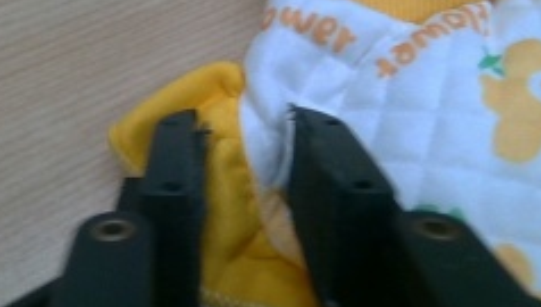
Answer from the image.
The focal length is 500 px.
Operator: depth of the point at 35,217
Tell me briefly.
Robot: About 4.1 inches from the camera.
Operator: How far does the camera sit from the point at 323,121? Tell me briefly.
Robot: I'd say 3.6 inches.
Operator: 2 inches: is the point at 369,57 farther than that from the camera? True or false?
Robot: True.
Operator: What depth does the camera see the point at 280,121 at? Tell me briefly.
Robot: Around 3.8 inches.
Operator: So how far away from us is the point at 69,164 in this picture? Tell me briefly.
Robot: Its depth is about 4.4 inches.
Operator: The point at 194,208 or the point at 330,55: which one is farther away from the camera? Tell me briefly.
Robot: I'd go with the point at 330,55.
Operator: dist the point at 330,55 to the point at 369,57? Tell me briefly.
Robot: Looks like 0.3 inches.
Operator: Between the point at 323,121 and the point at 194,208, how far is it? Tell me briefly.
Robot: They're about 1.2 inches apart.
